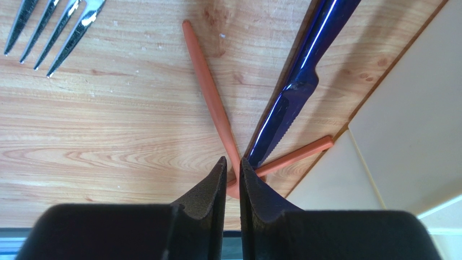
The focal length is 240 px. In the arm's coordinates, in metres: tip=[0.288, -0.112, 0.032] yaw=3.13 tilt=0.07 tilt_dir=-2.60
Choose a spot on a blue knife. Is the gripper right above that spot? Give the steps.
Blue knife: pixel (332, 12)
Where the gripper would land: (231, 140)
Error right in the picture ≈ 0.044 m
Error up in the picture ≈ 0.084 m
Picture right, in the arm's axes = (cos(yaw), sin(yaw)) = (cos(3.13), sin(3.13)) = (-1.000, 0.012)
Picture up, in the arm's axes = (-sin(yaw), cos(yaw)) = (-0.012, -1.000)
Move = error right · picture right + error up · picture up = 0.044 · (-1.000, 0.012) + 0.084 · (-0.012, -1.000) = (-0.045, -0.083) m
Goal = tip + move = (0.288, -0.112) + (-0.045, -0.083) = (0.243, -0.195) m
Length of the move = √((-0.045)² + (-0.083)²) = 0.094 m
Lined up (within 0.02 m)? 0.094 ≥ 0.02, so no
